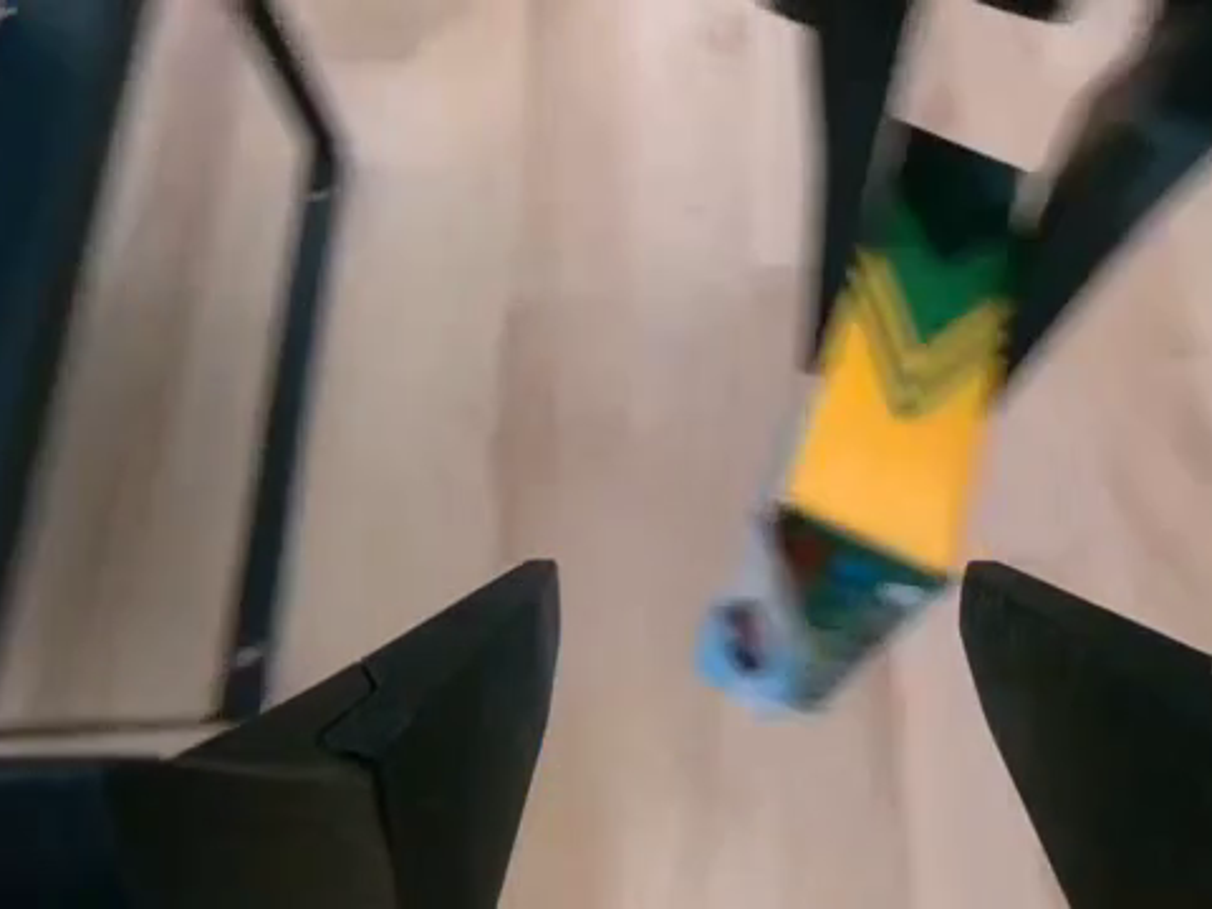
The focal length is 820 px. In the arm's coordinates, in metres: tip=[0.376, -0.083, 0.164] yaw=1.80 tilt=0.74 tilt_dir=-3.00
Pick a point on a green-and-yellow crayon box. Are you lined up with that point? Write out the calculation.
Green-and-yellow crayon box: pixel (854, 554)
Going straight down, the gripper lands at: (685, 715)
Offset right in the image ≈ 0.013 m
Offset up in the image ≈ 0.007 m
Image right, in the arm's axes = (cos(yaw), sin(yaw)) = (cos(1.80), sin(1.80)) = (-0.227, 0.974)
Image up, in the arm's axes = (-sin(yaw), cos(yaw)) = (-0.974, -0.227)
Move = offset right × image right + offset up × image up = 0.013 × (-0.227, 0.974) + 0.007 × (-0.974, -0.227) = (-0.010, 0.011) m
Goal = tip + move = (0.376, -0.083) + (-0.010, 0.011) = (0.366, -0.072) m
Distance to move = √((-0.010)² + 0.011²) = 0.015 m
Lined up (within 0.02 m)? 0.015 < 0.02, so yes
